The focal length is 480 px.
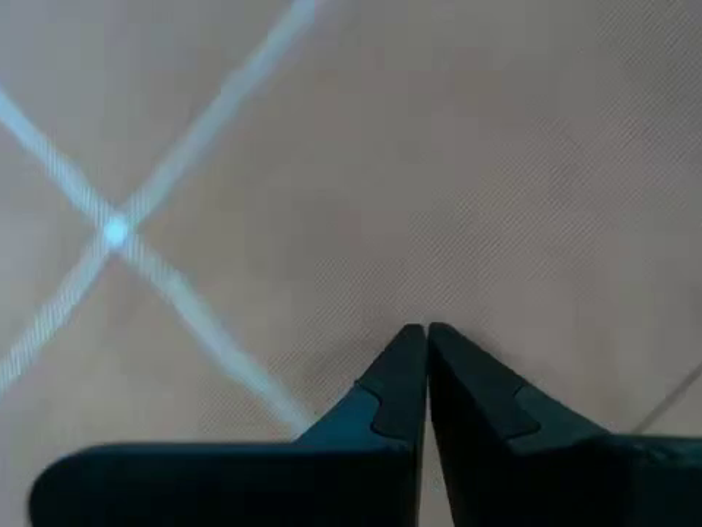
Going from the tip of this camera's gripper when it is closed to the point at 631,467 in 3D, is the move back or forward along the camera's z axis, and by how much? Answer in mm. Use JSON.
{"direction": "back", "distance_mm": 75}

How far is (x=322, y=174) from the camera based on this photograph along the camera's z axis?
0.126m

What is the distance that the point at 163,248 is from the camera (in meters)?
0.137

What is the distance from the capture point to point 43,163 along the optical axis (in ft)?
0.488

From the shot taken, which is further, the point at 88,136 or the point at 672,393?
the point at 88,136

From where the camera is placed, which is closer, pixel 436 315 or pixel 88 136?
pixel 436 315

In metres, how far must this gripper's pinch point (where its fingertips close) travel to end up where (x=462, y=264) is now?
0.022

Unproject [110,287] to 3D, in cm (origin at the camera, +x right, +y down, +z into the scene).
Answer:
(-6.9, 0.7, 14.1)

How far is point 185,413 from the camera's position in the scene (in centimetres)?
13.2

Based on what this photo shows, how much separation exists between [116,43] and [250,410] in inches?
4.48

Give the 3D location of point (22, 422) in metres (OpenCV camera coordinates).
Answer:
(-0.097, 0.047, 0.146)

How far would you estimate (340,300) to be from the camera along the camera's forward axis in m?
0.123

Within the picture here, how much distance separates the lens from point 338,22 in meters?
0.127

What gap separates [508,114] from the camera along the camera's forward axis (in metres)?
0.114

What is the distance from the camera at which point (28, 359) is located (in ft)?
0.481

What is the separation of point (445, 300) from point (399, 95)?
0.054m

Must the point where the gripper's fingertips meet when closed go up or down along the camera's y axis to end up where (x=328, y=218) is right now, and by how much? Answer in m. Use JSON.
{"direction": "up", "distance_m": 0.030}

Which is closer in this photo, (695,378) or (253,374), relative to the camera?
(695,378)

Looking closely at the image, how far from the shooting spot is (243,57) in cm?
13.3

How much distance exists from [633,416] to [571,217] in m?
0.048

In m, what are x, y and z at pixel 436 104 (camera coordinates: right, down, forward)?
(0.022, -0.040, 0.119)

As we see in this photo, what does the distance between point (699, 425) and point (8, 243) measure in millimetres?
194

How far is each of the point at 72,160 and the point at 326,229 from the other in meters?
0.082

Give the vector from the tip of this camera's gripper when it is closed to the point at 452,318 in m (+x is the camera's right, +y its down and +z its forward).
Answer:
(0.007, -0.005, 0.007)

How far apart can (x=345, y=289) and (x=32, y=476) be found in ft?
0.359
